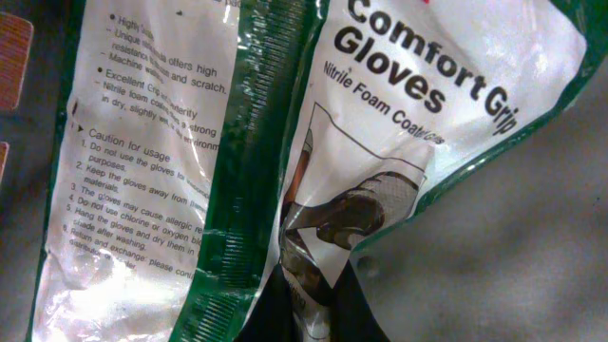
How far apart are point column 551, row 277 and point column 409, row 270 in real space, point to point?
Approximately 1.9 in.
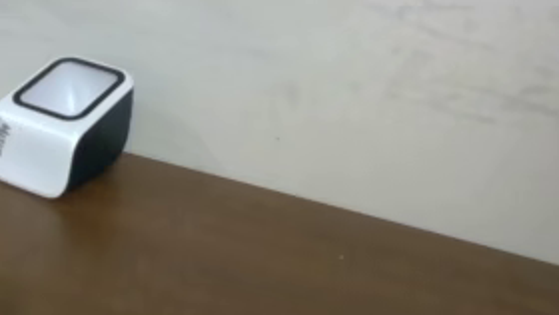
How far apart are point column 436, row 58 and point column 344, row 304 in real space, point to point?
Approximately 9.3 in.
